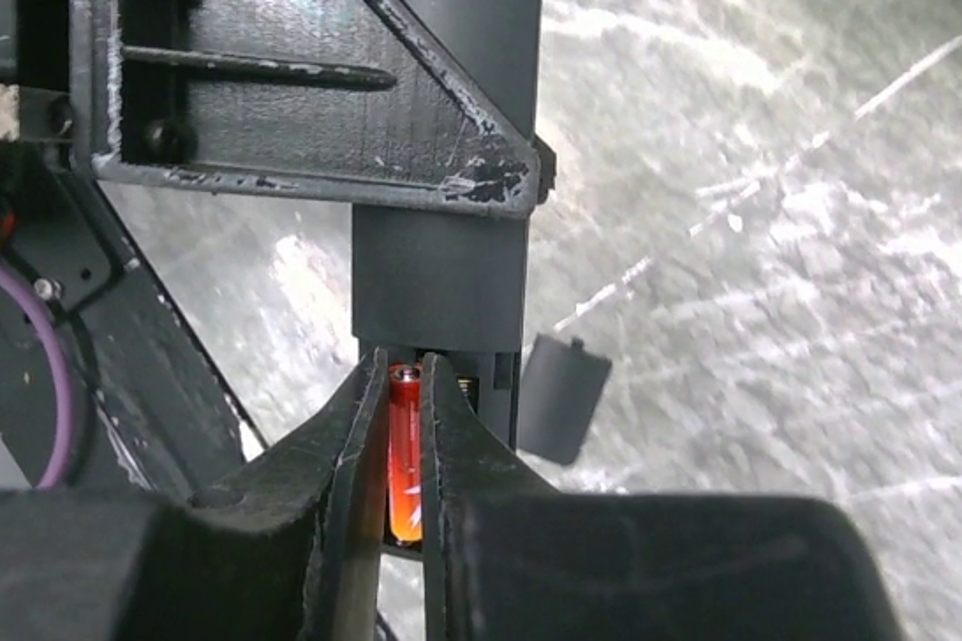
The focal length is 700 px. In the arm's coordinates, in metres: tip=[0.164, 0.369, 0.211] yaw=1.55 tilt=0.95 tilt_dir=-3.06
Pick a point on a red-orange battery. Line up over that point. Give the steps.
Red-orange battery: pixel (404, 478)
Spot straight below the gripper: (480, 347)
Offset right in the image ≈ 0.001 m
Offset up in the image ≈ -0.021 m
Image right, in the arm's axes = (cos(yaw), sin(yaw)) = (cos(1.55), sin(1.55)) = (0.021, 1.000)
Image up, in the arm's axes = (-sin(yaw), cos(yaw)) = (-1.000, 0.021)
Move = offset right × image right + offset up × image up = 0.001 × (0.021, 1.000) + (-0.021) × (-1.000, 0.021) = (0.021, 0.001) m
New position = tip + move = (0.164, 0.369) + (0.021, 0.001) = (0.185, 0.370) m
Length of the move = √(0.021² + 0.001²) = 0.021 m
Lined up to begin with (within 0.02 m)? 0.021 ≥ 0.02, so no
